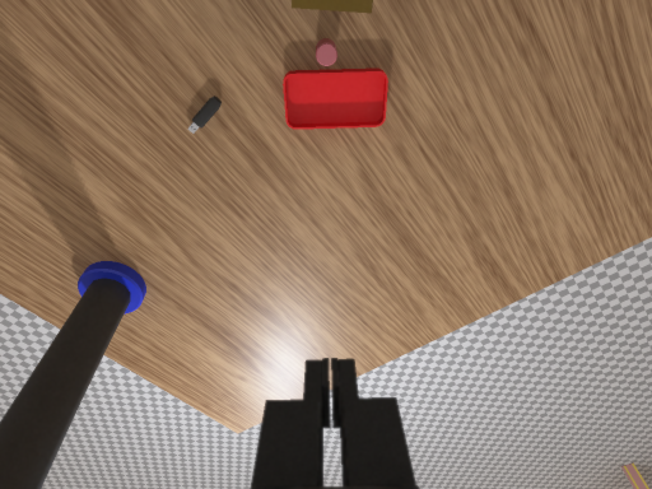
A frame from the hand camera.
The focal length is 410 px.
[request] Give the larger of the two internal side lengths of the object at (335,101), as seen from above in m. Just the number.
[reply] 0.108
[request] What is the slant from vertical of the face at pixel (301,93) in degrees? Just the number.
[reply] 90
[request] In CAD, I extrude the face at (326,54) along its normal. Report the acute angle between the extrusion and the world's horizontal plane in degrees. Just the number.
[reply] 90
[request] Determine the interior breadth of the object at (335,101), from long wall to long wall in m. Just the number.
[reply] 0.056
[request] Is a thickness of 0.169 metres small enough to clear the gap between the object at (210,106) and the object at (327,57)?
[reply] No
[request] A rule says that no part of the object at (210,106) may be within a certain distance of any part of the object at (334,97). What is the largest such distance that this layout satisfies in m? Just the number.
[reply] 0.070
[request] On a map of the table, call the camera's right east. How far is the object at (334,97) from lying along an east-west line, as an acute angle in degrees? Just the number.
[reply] 1
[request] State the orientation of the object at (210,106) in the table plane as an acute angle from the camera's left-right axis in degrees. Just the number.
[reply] 44
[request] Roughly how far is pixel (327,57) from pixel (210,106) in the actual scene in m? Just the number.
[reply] 0.139
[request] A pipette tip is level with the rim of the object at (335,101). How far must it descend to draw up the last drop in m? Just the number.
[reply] 0.012
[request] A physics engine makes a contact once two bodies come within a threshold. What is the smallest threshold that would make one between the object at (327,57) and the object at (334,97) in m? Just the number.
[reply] 0.009
